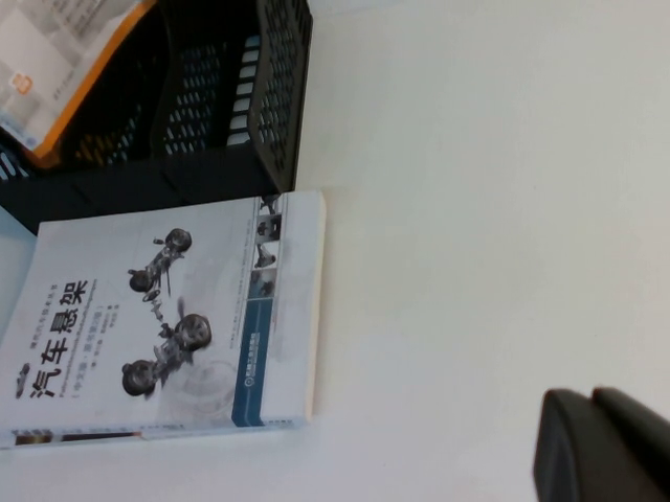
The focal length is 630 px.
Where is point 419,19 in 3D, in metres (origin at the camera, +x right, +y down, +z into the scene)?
(0.086, -0.246, 0.639)

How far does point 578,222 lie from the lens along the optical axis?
476 mm

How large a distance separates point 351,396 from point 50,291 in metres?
0.27

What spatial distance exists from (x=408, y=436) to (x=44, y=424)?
0.866 ft

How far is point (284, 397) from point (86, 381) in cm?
15.6

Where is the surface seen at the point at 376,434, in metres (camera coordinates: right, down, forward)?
(0.029, 0.116, 0.433)

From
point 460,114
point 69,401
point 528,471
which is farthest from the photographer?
point 460,114

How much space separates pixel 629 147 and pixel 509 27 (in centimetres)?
17.8

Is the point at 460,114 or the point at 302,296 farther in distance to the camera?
the point at 460,114

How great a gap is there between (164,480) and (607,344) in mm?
319

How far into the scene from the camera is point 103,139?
582mm

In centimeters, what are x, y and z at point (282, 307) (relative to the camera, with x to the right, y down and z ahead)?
(-3.8, 3.2, 47.0)

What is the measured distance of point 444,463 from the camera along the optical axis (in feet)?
1.35

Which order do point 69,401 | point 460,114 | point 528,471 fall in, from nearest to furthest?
point 528,471, point 69,401, point 460,114

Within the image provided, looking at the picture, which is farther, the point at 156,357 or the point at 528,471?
the point at 156,357

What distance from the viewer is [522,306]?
0.45 metres

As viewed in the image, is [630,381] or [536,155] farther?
[536,155]

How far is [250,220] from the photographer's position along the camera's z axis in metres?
0.52

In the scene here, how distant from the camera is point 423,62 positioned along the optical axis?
0.61 m

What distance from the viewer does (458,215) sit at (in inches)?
19.96

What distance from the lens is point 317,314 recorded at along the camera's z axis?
1.566ft

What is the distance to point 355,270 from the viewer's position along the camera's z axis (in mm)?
505

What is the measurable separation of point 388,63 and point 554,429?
1.828ft
